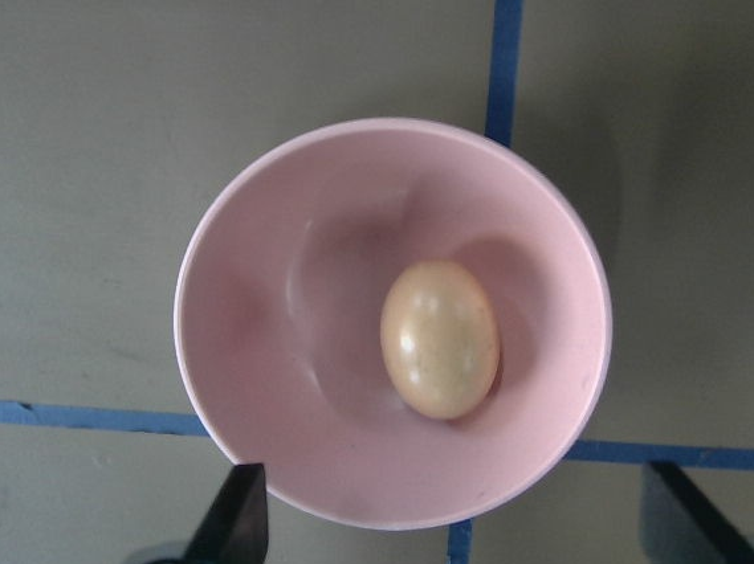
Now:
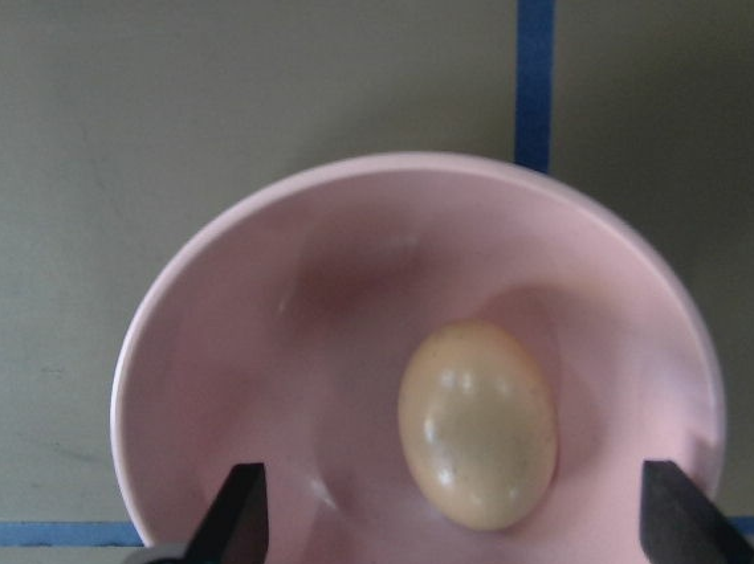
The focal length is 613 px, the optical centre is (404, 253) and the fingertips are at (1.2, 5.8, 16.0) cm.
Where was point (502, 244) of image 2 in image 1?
[471, 202]
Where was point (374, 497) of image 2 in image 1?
[357, 389]
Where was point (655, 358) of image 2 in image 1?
[574, 301]
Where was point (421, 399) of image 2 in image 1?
[398, 314]
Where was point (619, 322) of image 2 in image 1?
[549, 269]
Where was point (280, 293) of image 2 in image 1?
[301, 226]
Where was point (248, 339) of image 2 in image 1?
[274, 260]
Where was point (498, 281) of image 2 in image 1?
[466, 232]
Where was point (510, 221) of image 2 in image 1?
[478, 183]
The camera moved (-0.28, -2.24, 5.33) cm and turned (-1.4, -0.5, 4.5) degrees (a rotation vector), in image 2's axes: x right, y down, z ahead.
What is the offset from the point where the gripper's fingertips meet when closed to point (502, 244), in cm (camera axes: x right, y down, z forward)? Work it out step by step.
Same point in image 1: (471, 202)
Lens distortion: small
With the camera's turn undone = (471, 202) rotated by (1.4, 0.5, -4.5) degrees = (472, 182)
Disparity in y = 182 - 244 = -62 px
Pixels from centre = 182 - 253 = -71 px
Depth = (focal length * move down - pixels from centre * move ahead) / disparity = (613 * (-2.24) - (-71) * 5.33) / (-62) = (-1373.12 - (-378.43)) / (-62) = -994.69 / (-62) = 16.0 cm
Right of the camera = (x - centre x) * depth / focal length = (502 - 404) * 16.0 / 613 = 2.6 cm
Down from the camera = (y - centre y) * depth / focal length = (244 - 253) * 16.0 / 613 = -0.2 cm
Offset = (right, down, depth) - fingertips = (2.6, -0.2, 16.0) - (1.2, 5.8, 16.0) = (1.4, -6.0, 0.0) cm
Between the fingers? no
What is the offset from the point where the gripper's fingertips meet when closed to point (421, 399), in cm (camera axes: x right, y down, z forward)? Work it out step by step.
Same point in image 1: (398, 314)
Lens distortion: small
With the camera's turn undone = (398, 314) rotated by (1.4, 0.5, -4.5) degrees = (408, 299)
Disparity in y = 299 - 399 = -100 px
Pixels from centre = 299 - 253 = 46 px
Depth = (focal length * move down - pixels from centre * move ahead) / disparity = (613 * (-2.24) - 46 * 5.33) / (-100) = (-1373.12 - 245.18) / (-100) = -1618.3 / (-100) = 16.2 cm
Right of the camera = (x - centre x) * depth / focal length = (421 - 404) * 16.2 / 613 = 0.4 cm
Down from the camera = (y - centre y) * depth / focal length = (399 - 253) * 16.2 / 613 = 3.9 cm
Offset = (right, down, depth) - fingertips = (0.4, 3.9, 16.2) - (1.2, 5.8, 16.0) = (-0.8, -1.9, 0.2) cm
Between the fingers? no
